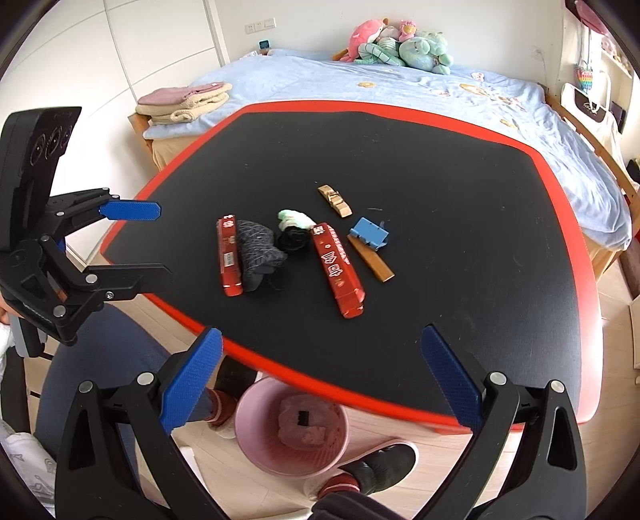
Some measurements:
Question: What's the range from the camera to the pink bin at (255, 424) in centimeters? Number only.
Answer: 42.1

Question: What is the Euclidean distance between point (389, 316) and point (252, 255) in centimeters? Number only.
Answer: 12.0

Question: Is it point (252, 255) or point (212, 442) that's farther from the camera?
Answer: point (212, 442)

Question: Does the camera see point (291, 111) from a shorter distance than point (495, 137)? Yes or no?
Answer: No

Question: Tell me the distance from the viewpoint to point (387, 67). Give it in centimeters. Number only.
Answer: 92.0

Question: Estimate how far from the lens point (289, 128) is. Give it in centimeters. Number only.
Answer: 40.4

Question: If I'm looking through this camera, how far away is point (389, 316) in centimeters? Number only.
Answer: 18.8

